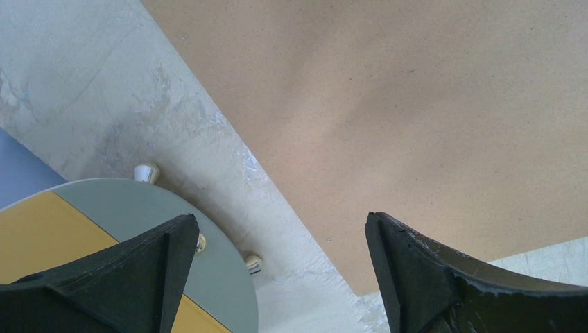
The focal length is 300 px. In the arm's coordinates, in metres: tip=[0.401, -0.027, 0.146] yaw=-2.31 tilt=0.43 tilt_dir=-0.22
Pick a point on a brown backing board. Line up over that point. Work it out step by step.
Brown backing board: pixel (403, 104)
Spot straight below the gripper: (321, 135)
Offset right in the image ≈ 0.064 m
Offset up in the image ≈ 0.031 m
Image right, in the arm's axes = (cos(yaw), sin(yaw)) = (cos(-2.31), sin(-2.31)) = (-0.674, -0.739)
Image up, in the arm's axes = (-sin(yaw), cos(yaw)) = (0.739, -0.674)
Move = offset right × image right + offset up × image up = 0.064 × (-0.674, -0.739) + 0.031 × (0.739, -0.674) = (-0.020, -0.068) m
New position = tip + move = (0.401, -0.027) + (-0.020, -0.068) = (0.381, -0.095) m
Distance to move = √((-0.020)² + (-0.068)²) = 0.071 m
Already lined up (within 0.02 m)? 0.071 ≥ 0.02, so no
